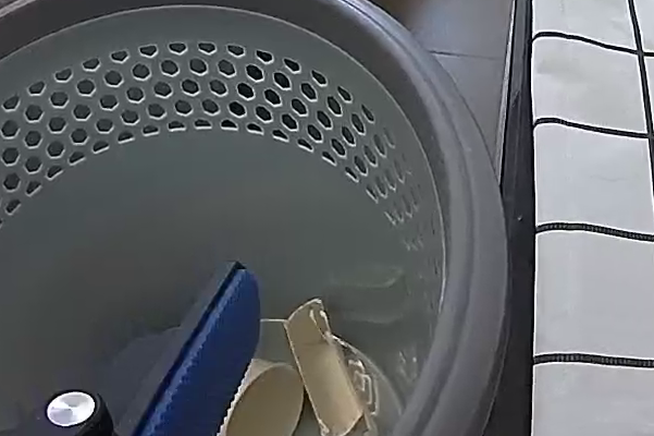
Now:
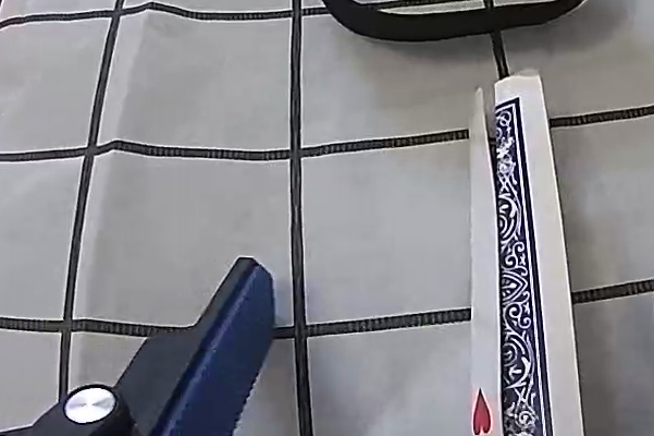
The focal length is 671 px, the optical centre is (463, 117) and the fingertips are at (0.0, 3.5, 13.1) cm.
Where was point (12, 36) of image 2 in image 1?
[559, 45]
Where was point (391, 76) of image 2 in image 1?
out of view
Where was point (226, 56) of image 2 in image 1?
out of view
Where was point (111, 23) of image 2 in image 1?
[638, 58]
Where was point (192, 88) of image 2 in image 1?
out of view
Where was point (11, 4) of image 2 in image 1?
[549, 21]
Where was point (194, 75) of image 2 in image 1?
out of view
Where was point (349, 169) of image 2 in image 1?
out of view
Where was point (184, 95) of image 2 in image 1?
out of view
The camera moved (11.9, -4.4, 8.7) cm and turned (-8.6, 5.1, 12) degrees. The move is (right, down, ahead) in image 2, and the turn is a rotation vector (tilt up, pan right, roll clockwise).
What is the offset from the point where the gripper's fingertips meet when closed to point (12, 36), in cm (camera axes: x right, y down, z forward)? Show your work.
Same point in image 1: (559, 45)
Lens distortion: too large to triangulate
Depth ≈ 14.3 cm
Right of the camera ≈ -11.6 cm
Down from the camera ≈ -2.1 cm
From the fingertips = (right, down, depth) - fingertips = (-11.6, -2.1, 14.3) - (0.0, 3.5, 13.1) = (-11.6, -5.6, 1.2) cm
Between the fingers? no
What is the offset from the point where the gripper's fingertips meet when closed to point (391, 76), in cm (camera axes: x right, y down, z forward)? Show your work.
Same point in image 1: out of view, so can't triangulate
Depth ≈ 14.9 cm
Right of the camera = (x - centre x) · depth / focal length = (391 - 463) · 14.9 / 671 = -1.6 cm
Down from the camera = (y - centre y) · depth / focal length = (76 - 117) · 14.9 / 671 = -0.9 cm
From the fingertips = (right, down, depth) - fingertips = (-1.6, -0.9, 14.9) - (0.0, 3.5, 13.1) = (-1.6, -4.4, 1.8) cm
Between the fingers? no
